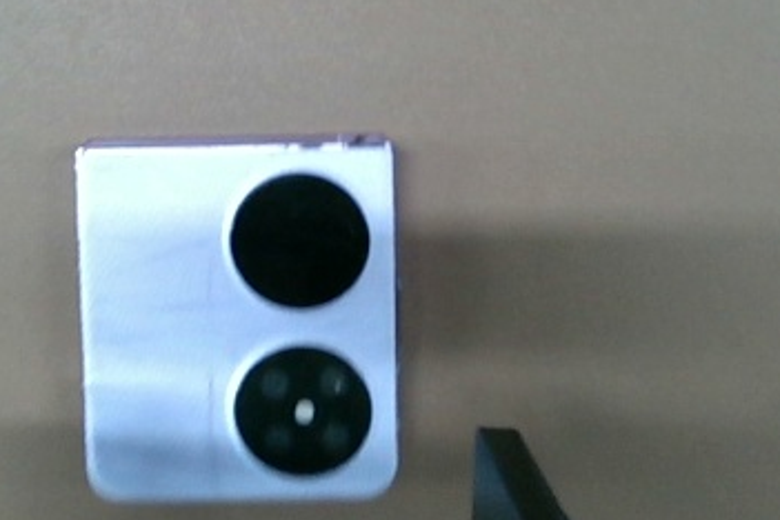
**Question:** What's the left-right, up-down, front-back correction to get the jaws on the lilac phone @ x=238, y=318? No need to be exact. Say it as you would aloud.
**Answer:** Zero centimetres right, one centimetre up, four centimetres forward.

